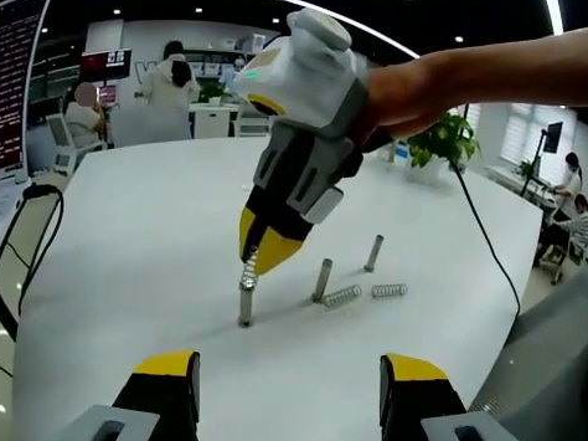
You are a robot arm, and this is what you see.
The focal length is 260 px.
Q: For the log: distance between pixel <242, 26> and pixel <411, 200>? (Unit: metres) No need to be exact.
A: 6.21 metres.
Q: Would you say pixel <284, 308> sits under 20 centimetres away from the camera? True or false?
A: False.
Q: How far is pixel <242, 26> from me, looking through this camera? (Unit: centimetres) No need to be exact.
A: 478 centimetres.
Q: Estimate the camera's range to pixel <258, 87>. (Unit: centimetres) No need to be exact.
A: 15 centimetres.
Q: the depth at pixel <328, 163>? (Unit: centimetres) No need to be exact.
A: 18 centimetres.
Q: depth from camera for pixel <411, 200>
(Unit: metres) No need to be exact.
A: 0.71 metres.
